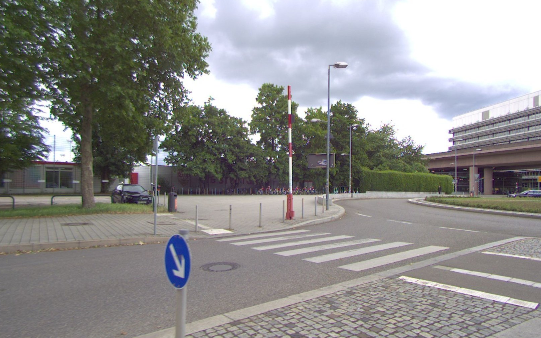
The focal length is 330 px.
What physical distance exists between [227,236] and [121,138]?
1187 centimetres

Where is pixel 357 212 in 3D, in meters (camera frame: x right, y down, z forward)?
(4.75, 2.29, 18.06)

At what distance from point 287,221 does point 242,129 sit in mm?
29460

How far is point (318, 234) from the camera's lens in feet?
33.9

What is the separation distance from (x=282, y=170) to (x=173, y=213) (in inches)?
1243

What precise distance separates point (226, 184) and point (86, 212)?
3206 centimetres

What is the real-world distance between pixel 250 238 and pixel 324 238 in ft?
6.92

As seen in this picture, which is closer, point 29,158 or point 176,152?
point 29,158

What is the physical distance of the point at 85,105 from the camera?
1639 centimetres

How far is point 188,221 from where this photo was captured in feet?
41.3

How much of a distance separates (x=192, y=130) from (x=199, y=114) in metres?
4.10

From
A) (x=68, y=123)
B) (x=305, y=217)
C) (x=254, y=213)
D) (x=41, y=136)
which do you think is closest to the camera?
(x=305, y=217)

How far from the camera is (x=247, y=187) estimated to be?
1888 inches

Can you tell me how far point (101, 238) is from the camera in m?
8.85

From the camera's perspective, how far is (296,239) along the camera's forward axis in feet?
30.8

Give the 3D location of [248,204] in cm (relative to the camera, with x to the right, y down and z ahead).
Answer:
(-142, 222, 2104)

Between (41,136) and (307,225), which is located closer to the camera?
(307,225)

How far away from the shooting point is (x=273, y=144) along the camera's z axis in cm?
4839

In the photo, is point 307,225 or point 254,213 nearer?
point 307,225

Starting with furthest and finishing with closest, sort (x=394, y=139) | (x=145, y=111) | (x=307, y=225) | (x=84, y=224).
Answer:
(x=394, y=139), (x=145, y=111), (x=307, y=225), (x=84, y=224)

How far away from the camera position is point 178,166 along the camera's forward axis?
40347mm

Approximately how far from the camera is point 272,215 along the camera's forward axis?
15.0 metres

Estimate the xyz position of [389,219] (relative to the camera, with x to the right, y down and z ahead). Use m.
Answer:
(5.29, 2.19, 14.67)
